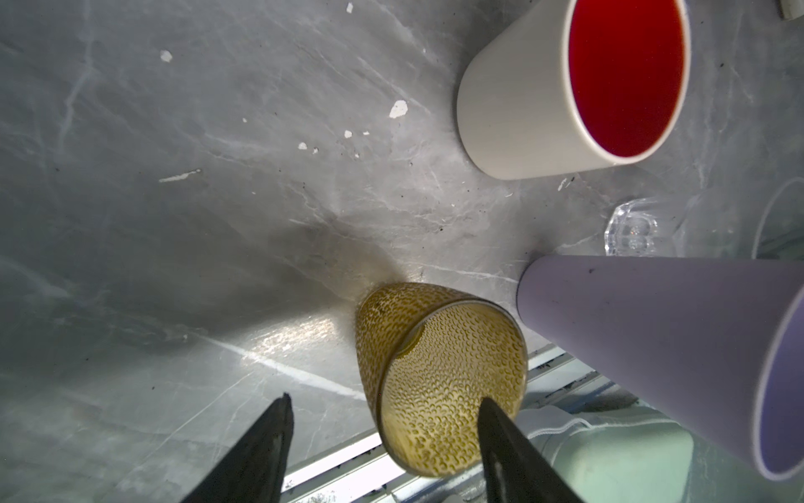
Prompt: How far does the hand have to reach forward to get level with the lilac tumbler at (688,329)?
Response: Estimated 3.3 centimeters.

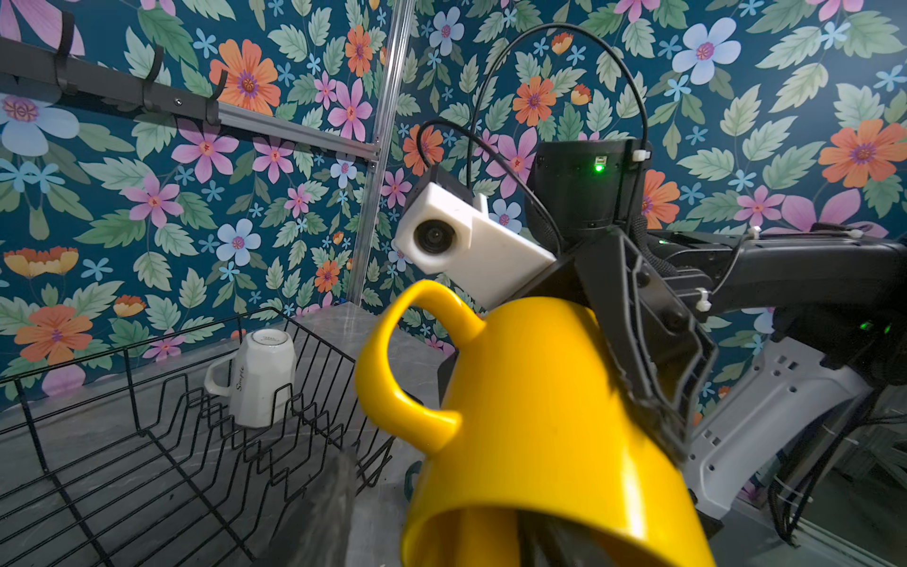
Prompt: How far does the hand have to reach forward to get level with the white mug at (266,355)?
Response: Estimated 27.7 centimeters.

